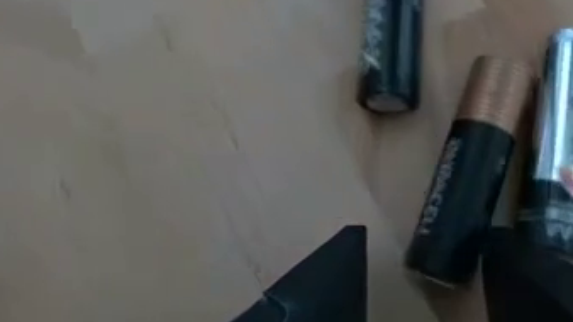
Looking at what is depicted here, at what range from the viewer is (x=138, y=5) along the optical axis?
0.464ft

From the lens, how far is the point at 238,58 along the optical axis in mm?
133

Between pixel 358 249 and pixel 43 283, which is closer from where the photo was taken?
pixel 358 249

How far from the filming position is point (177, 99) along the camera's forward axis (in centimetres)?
13.3

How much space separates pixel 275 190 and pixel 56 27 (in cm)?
6.9

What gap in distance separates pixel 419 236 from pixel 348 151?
2.6 centimetres

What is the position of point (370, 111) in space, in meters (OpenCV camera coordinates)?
(0.019, -0.011, 0.124)

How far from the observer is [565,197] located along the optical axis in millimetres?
102

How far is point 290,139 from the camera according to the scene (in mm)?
126

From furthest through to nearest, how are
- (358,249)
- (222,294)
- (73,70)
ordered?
(73,70) > (222,294) > (358,249)

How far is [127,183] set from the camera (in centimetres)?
13.0

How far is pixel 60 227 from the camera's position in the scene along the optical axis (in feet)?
0.43

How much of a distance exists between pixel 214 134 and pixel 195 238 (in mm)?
23

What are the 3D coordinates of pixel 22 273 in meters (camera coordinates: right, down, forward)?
(-0.056, 0.024, 0.129)

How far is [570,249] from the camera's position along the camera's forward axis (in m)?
0.10

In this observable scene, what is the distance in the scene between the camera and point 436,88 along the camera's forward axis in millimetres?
122

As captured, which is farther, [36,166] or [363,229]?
[36,166]

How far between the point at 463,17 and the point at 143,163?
81 mm

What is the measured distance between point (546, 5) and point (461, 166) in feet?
0.16

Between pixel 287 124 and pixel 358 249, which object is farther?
pixel 287 124

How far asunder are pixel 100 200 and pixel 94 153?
0.037ft

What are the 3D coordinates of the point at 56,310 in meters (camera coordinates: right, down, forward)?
(-0.048, 0.032, 0.126)

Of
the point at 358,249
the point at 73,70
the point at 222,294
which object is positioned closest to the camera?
the point at 358,249
